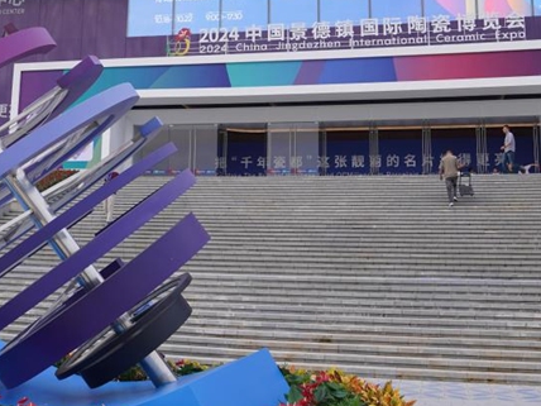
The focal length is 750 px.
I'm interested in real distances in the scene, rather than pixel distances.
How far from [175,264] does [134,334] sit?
633mm

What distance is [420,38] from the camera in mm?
29811

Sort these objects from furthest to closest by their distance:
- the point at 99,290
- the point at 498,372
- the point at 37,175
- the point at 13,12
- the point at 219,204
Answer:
1. the point at 13,12
2. the point at 219,204
3. the point at 498,372
4. the point at 37,175
5. the point at 99,290

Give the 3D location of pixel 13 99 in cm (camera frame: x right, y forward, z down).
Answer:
(-1013, 2861, -407)

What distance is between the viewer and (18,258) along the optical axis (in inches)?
225

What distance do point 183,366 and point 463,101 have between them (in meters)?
22.1

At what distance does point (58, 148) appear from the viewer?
639cm

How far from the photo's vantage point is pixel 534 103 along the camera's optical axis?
89.2 feet

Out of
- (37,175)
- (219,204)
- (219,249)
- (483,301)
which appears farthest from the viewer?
(219,204)

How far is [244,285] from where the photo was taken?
45.7 feet

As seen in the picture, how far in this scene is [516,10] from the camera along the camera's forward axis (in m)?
29.9

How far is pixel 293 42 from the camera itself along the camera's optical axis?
30650 millimetres

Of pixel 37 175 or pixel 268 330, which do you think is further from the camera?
pixel 268 330

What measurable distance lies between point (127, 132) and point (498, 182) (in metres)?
14.1

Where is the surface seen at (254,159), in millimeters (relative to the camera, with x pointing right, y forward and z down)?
(-632, 29271, -1683)

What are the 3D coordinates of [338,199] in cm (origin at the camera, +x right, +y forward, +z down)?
(186, 2114, -12)

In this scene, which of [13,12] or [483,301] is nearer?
[483,301]

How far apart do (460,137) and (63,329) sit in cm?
2459

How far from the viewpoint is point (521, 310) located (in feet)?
41.5

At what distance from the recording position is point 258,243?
673 inches

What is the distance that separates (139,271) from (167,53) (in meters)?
27.4

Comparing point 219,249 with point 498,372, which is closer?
point 498,372

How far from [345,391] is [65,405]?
2.51 metres
